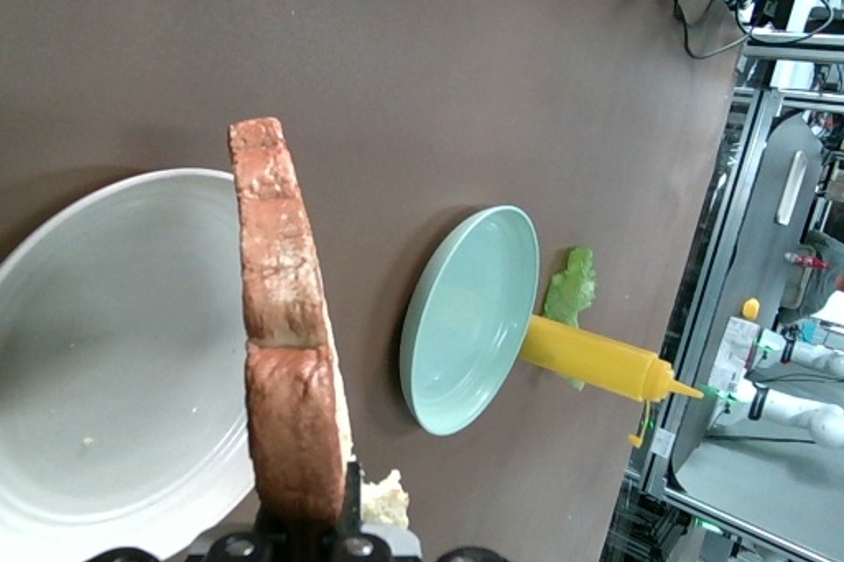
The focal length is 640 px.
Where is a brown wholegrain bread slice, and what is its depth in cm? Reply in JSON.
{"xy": [295, 393], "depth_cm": 12.7}
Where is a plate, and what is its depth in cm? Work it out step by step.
Pixel: (471, 306)
Opposite edges: (433, 433), (500, 206)
Apparent size = sqrt((500 - 433)^2 + (433 - 206)^2) = 237 px
Physical size: about 19.1 cm
Distance = focal length * physical size / apparent size = 640 * 19.1 / 237 = 51.6 cm
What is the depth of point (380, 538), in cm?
12.1
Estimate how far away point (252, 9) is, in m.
0.303
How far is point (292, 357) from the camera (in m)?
0.131
